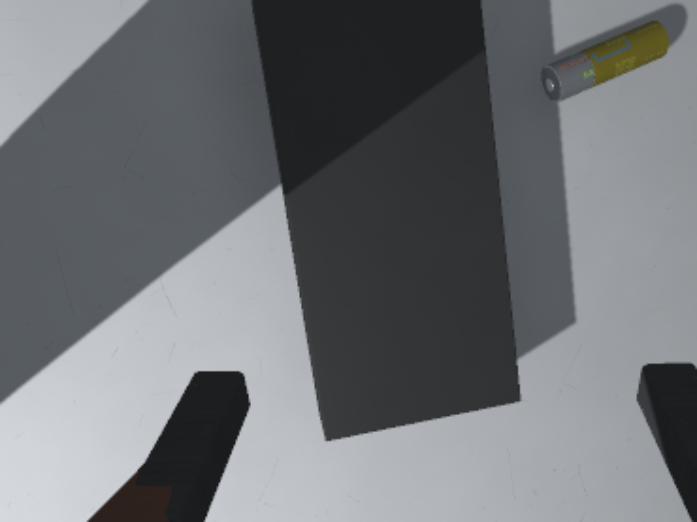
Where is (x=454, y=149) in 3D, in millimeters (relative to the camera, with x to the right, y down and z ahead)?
(52, -54, 305)

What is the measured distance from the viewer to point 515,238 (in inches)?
14.36

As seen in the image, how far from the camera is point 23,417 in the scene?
0.342 meters

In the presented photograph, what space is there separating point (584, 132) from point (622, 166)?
0.105ft

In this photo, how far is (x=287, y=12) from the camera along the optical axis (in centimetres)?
29.1

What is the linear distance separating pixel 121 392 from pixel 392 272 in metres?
0.161

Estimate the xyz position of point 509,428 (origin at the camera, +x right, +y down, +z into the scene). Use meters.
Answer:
(0.100, 0.104, 0.375)

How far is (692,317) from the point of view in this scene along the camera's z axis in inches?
15.08

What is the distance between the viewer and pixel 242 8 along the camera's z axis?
0.338m

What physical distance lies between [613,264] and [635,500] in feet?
0.525

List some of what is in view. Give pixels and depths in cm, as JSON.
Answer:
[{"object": "box", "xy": [390, 187], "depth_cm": 30.3}, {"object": "battery", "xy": [605, 61], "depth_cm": 34.0}]

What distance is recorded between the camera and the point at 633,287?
376 mm

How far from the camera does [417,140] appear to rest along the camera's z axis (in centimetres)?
30.3

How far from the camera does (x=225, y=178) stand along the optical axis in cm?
34.4
